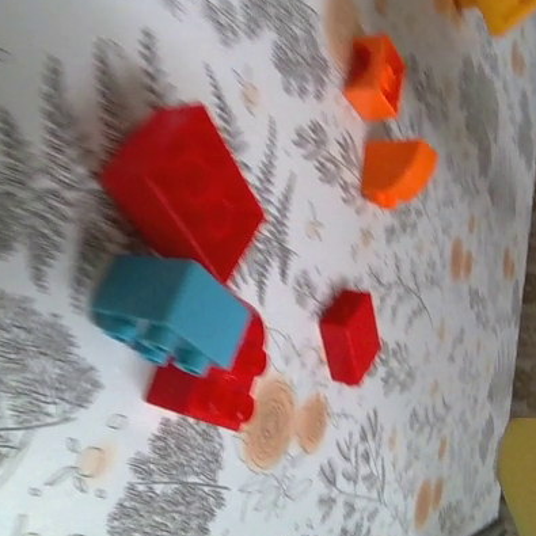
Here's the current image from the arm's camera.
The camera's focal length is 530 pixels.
If you swept your eyes down from the top edge of the picture, which of the red block @ column 175, row 181 or the light blue lego @ column 163, row 307 would you come to first?
[1] the light blue lego [2] the red block
[2] the red block
In a y-up frame laid over the photo, is the y component of the offset vector from the red block @ column 175, row 181 toward the light blue lego @ column 163, row 307 positive or negative?
[1] positive [2] negative
[2] negative
